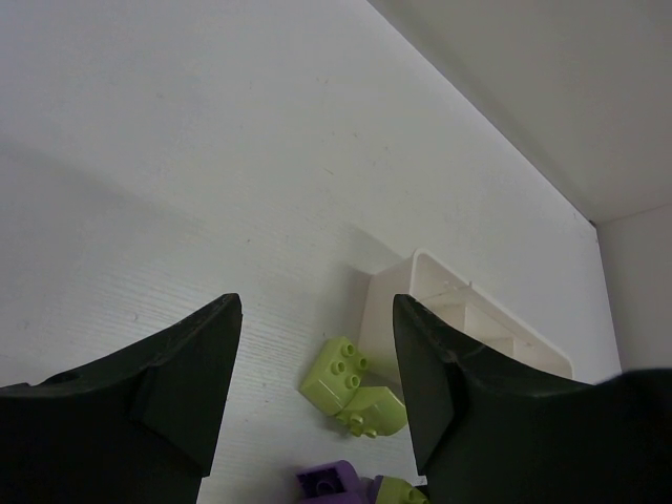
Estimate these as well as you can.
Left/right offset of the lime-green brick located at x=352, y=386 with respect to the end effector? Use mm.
right by 16
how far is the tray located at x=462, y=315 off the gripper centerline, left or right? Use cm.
right by 12.1
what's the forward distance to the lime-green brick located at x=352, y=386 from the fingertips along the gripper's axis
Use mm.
32
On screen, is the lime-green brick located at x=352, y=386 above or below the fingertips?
below
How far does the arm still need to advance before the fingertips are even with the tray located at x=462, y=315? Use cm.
11.6
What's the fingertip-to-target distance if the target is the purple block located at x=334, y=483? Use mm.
167
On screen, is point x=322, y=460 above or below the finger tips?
below
